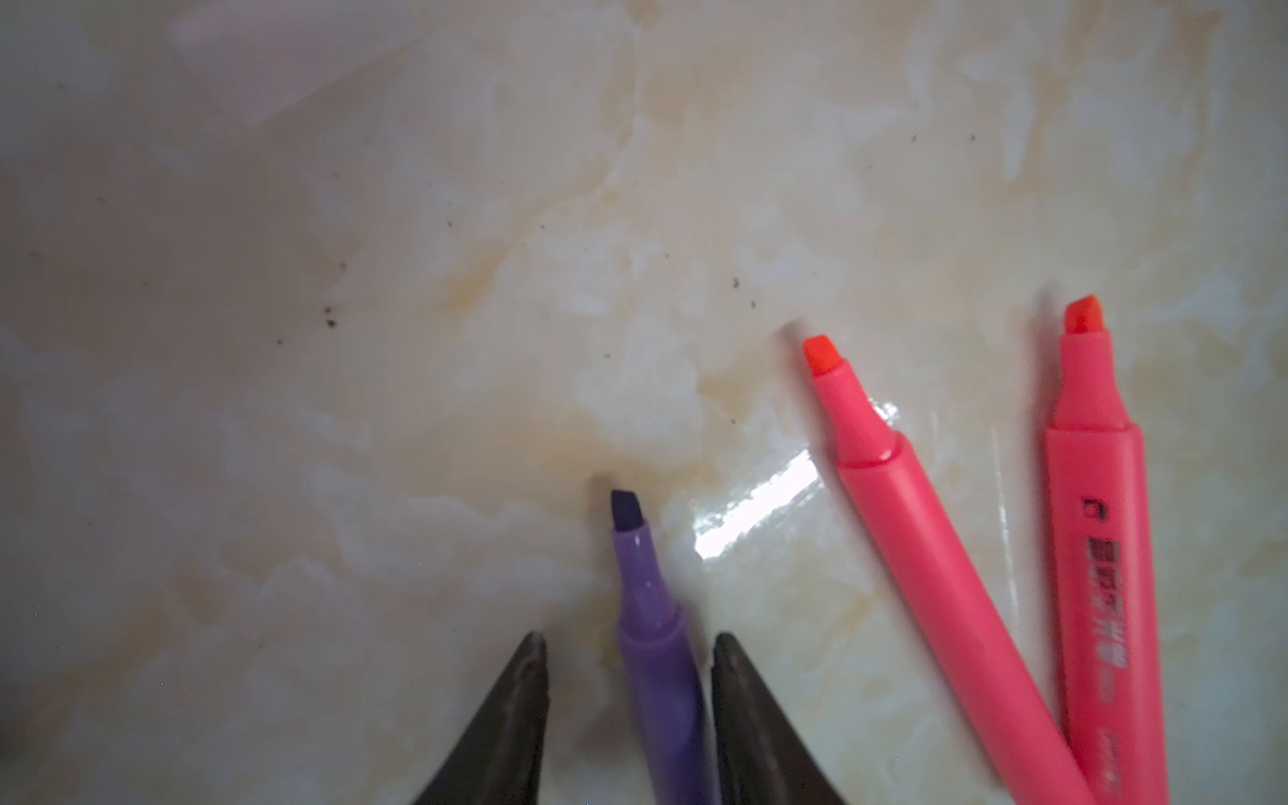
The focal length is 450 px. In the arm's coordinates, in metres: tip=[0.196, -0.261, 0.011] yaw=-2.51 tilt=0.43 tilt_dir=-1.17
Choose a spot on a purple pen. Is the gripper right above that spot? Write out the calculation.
Purple pen: pixel (659, 663)
Spot straight below the gripper: (630, 655)
Gap right in the picture ≈ 0.005 m
Gap up in the picture ≈ 0.003 m
Picture right, in the arm's axes = (cos(yaw), sin(yaw)) = (cos(-2.51), sin(-2.51)) = (-0.807, -0.590)
Picture up, in the arm's axes = (-sin(yaw), cos(yaw)) = (0.590, -0.807)
Move = gap right × picture right + gap up × picture up = 0.005 × (-0.807, -0.590) + 0.003 × (0.590, -0.807) = (-0.002, -0.005) m
New position = tip + move = (0.196, -0.261) + (-0.002, -0.005) = (0.194, -0.266) m
Length of the move = √((-0.002)² + (-0.005)²) = 0.005 m
Lined up (within 0.02 m)? 0.005 < 0.02, so yes
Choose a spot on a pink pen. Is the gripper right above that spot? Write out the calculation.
Pink pen: pixel (1093, 434)
Spot straight below the gripper: (630, 655)
Gap right in the picture ≈ 0.098 m
Gap up in the picture ≈ 0.043 m
Picture right, in the arm's axes = (cos(yaw), sin(yaw)) = (cos(-2.51), sin(-2.51)) = (-0.807, -0.590)
Picture up, in the arm's axes = (-sin(yaw), cos(yaw)) = (0.590, -0.807)
Move = gap right × picture right + gap up × picture up = 0.098 × (-0.807, -0.590) + 0.043 × (0.590, -0.807) = (-0.054, -0.093) m
New position = tip + move = (0.196, -0.261) + (-0.054, -0.093) = (0.142, -0.354) m
Length of the move = √((-0.054)² + (-0.093)²) = 0.108 m
Lined up (within 0.02 m)? 0.108 ≥ 0.02, so no
